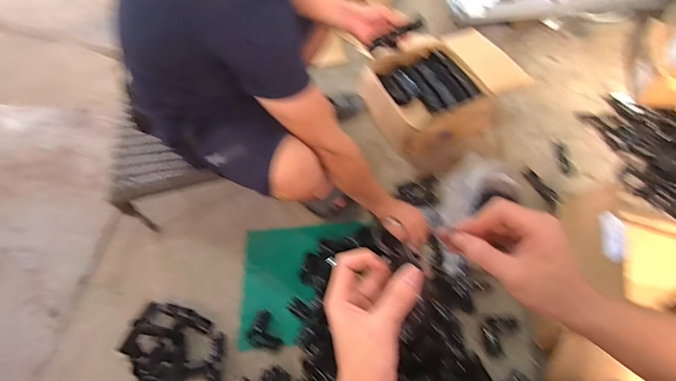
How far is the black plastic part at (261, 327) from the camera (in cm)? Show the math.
Edge pixels: (264, 309), (264, 348)
Actual span ≈ 9.1 cm
Apparent span = 348 − 309 = 39 px
Focal length ≈ 360 px
Distance from the camera = focal length × actual span / apparent span = 360 × 9.1 / 39 = 84.0 cm
